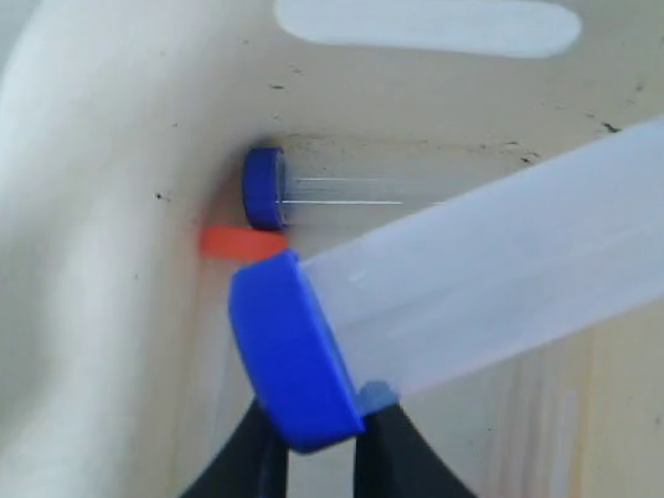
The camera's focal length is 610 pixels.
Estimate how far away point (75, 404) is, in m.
0.187
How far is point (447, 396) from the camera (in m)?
0.254
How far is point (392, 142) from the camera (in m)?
0.252
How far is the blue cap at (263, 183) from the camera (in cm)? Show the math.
Physical span: about 3.3 cm
Endpoints: (263, 148), (263, 229)
Span in the image = 229 - 148 = 81 px
Distance from the camera = focal length * physical span / span in the image = 610 * 3.3 / 81 = 24.9 cm
